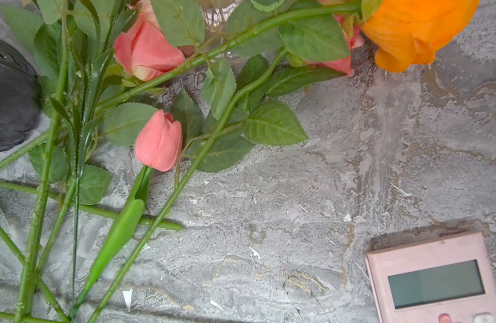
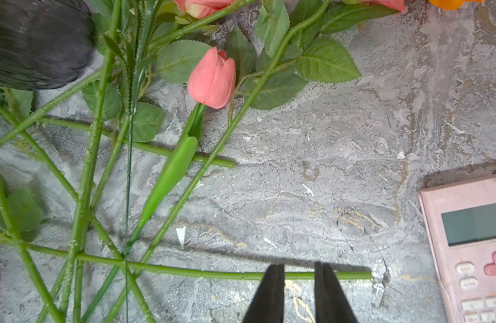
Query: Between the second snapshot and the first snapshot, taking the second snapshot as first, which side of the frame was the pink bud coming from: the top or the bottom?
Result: the top
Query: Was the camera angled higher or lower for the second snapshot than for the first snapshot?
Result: lower
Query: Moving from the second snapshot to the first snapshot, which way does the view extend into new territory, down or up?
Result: up
